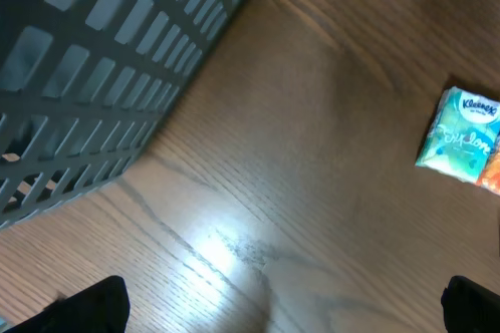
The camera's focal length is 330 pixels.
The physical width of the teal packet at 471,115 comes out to 5.4 centimeters.
